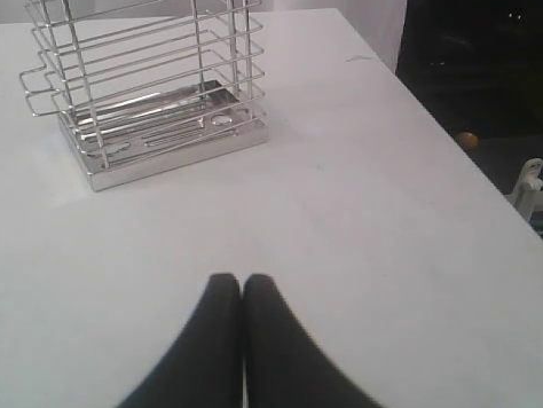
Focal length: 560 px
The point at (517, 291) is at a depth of 38 cm.
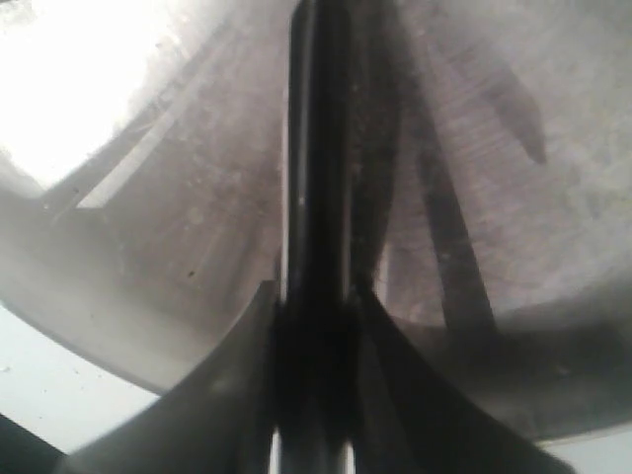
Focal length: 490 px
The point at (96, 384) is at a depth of 16 cm.
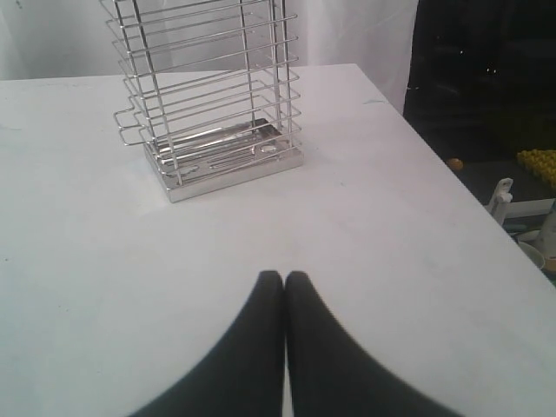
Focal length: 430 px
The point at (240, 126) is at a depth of 56 cm.
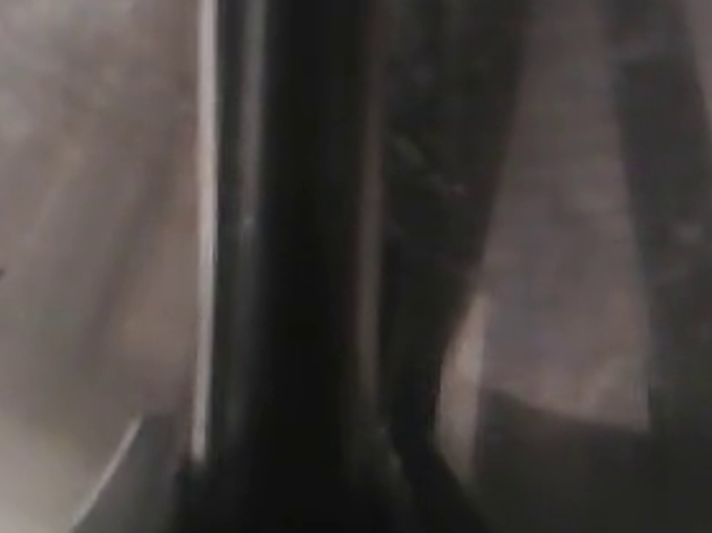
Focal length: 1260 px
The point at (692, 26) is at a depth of 11 cm.
